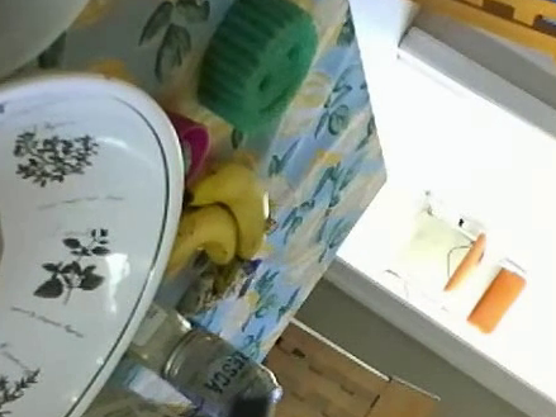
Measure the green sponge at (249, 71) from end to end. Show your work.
True size ≈ 9.2 cm
Endpoints: (221, 118), (293, 2)
Size in pixels = √((293 − 221)² + (118 − 2)²) = 137 px
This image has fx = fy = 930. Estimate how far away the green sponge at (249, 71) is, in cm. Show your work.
Depth = focal length × true size / size in pixels = 930 × 9.2 / 137 = 62.5 cm
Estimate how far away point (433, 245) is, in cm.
363.5
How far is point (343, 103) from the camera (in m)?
0.870
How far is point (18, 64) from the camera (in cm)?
36.6
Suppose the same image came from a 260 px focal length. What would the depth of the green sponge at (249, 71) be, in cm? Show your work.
Depth = focal length × true size / size in pixels = 260 × 9.2 / 137 = 17.5 cm
